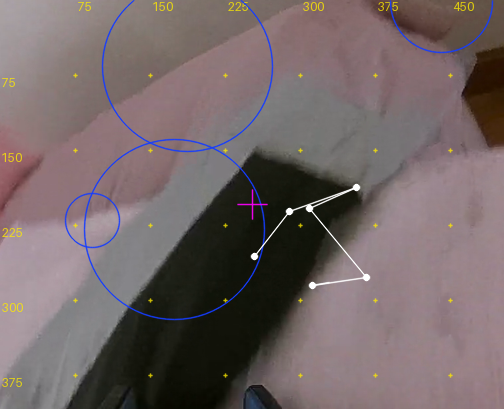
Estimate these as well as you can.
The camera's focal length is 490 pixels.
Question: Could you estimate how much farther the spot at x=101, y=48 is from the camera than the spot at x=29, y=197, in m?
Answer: 0.72 meters

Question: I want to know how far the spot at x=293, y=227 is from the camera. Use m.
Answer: 0.17 meters

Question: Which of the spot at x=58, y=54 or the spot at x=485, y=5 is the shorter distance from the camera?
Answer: the spot at x=485, y=5

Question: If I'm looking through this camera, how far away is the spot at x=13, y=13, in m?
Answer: 1.25 meters

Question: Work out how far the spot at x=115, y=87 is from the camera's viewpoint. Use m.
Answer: 1.40 meters

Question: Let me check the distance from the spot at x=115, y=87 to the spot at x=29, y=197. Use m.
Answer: 0.92 meters

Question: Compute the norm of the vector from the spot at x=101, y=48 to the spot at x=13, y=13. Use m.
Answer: 0.31 meters

